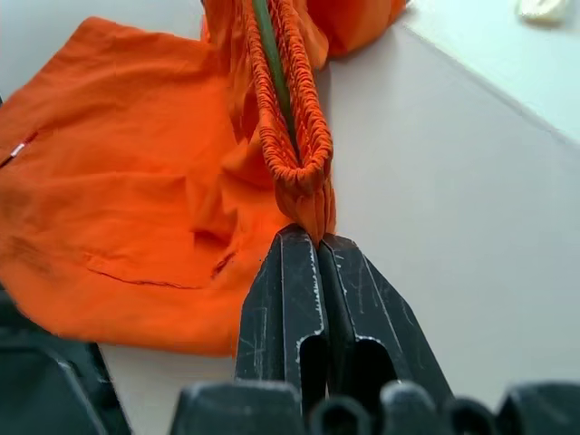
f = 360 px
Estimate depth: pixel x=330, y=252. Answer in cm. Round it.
7 cm

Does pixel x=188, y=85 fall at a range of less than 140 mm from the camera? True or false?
false

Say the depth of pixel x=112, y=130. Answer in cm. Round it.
25 cm

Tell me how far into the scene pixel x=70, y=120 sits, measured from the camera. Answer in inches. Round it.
10 in

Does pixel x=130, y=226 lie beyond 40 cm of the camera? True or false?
false

